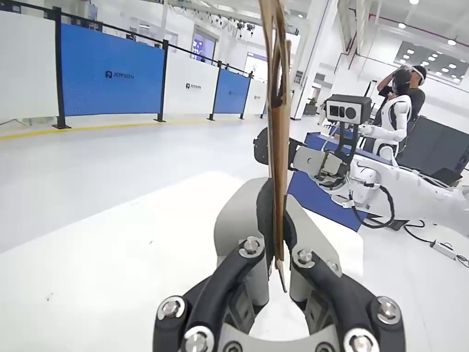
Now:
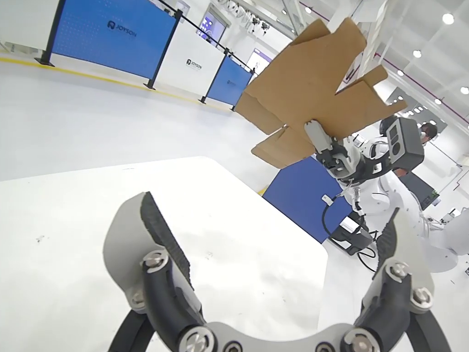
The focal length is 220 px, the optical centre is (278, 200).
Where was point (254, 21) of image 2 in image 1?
[239, 26]
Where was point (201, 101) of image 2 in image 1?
[209, 119]
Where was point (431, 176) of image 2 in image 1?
[466, 124]
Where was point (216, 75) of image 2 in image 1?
[217, 89]
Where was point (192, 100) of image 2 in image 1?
[200, 121]
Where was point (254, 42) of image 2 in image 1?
[246, 47]
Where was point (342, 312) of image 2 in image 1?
[401, 292]
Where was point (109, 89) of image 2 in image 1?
[124, 133]
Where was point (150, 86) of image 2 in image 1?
[160, 120]
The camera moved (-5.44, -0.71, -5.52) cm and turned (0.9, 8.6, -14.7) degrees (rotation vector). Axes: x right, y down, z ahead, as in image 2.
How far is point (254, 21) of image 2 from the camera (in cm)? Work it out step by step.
Match in image 1: (239, 26)
Lens distortion: too large to triangulate
Estimated depth ≈ 668.1 cm
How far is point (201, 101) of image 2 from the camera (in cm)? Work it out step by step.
Match in image 1: (209, 119)
Lens distortion: small
Without the rotation = (209, 119) rotated by (-0.9, -8.6, 14.7) degrees = (196, 99)
Shift in x = 196 - 201 = -5 px, too small to triangulate
Estimated depth ≈ 438.5 cm
